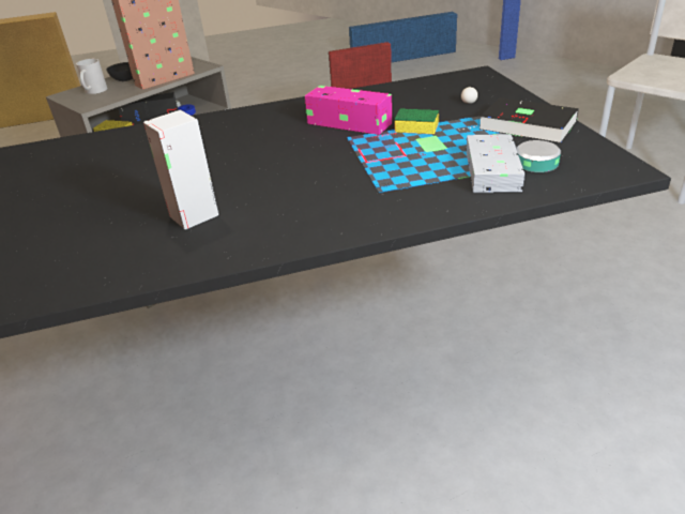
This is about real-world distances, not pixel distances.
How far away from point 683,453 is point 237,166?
1.337 metres

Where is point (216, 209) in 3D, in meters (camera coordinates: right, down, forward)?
(-0.239, -0.091, 1.118)

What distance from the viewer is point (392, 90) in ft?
5.272

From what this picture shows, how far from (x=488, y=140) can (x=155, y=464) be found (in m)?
1.209

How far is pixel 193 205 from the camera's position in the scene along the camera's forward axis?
1.081m

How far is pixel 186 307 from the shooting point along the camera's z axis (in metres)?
2.147

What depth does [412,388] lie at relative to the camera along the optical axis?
5.782ft

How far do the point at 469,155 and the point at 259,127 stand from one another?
545 mm

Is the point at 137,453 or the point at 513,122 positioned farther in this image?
the point at 137,453

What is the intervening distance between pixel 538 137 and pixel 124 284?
0.908 meters

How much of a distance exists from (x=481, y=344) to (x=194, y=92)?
4.522 ft

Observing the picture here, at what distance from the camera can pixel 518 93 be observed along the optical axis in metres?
1.523

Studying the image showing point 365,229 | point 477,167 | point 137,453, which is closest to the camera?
point 365,229

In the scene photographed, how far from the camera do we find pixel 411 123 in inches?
53.15

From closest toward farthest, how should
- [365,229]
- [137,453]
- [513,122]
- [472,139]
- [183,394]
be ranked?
[365,229], [472,139], [513,122], [137,453], [183,394]

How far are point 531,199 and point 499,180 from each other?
0.069 m

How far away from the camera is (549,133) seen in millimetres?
1275

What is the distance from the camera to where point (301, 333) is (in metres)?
1.992

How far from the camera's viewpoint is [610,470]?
1495 mm

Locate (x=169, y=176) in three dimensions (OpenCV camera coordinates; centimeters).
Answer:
(-30.3, -14.2, 103.2)

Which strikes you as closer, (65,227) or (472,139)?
(65,227)

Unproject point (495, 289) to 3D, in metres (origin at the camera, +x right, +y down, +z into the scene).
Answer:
(0.547, 0.117, 2.108)
